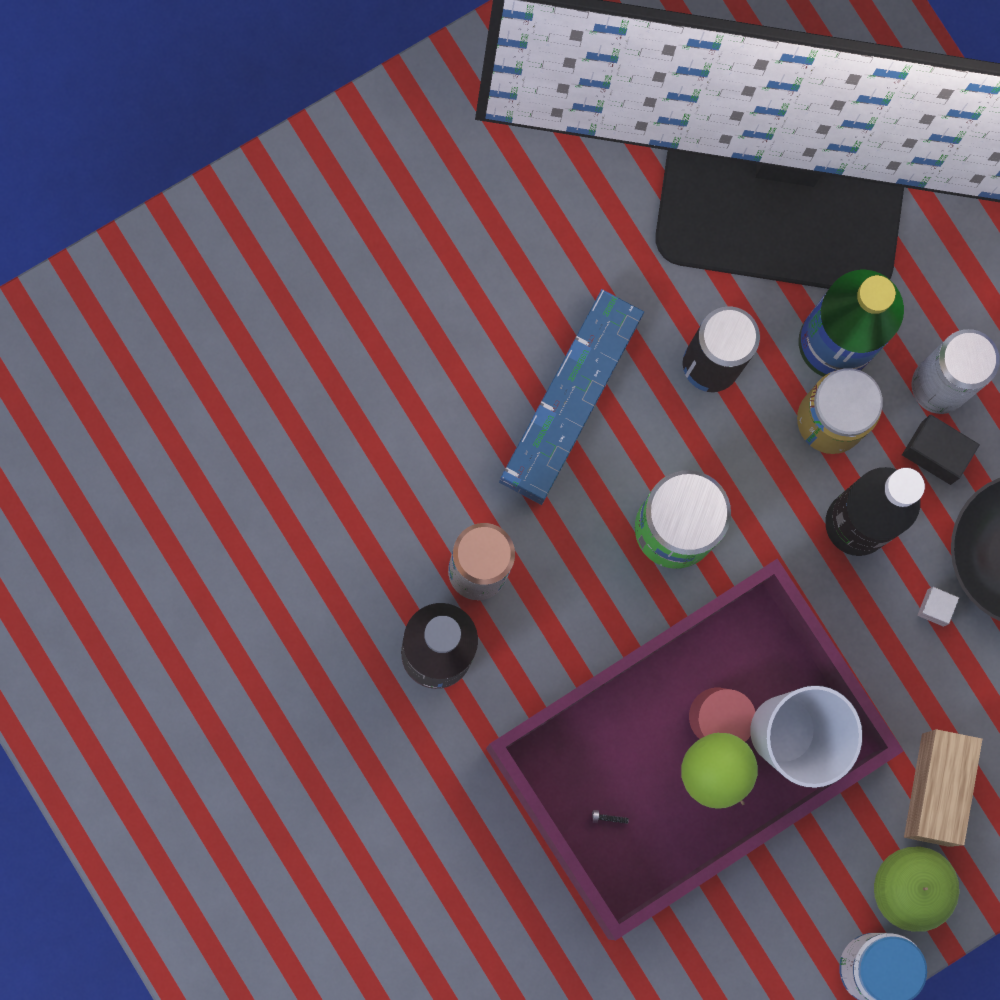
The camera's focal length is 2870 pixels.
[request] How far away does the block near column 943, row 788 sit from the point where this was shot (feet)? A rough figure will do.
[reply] 8 feet from the camera.
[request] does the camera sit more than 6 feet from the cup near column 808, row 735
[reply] Yes.
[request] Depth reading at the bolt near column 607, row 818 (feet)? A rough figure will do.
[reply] I'd say 8 feet.
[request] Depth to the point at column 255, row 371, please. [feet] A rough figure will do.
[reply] It's roughly 9 feet from the lens.
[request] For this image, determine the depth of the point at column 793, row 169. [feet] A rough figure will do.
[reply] I'd estimate 8 feet.
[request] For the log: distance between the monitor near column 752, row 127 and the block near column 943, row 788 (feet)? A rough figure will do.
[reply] Approximately 2 feet.
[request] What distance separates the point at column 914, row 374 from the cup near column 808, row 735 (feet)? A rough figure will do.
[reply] It's about 1 foot.
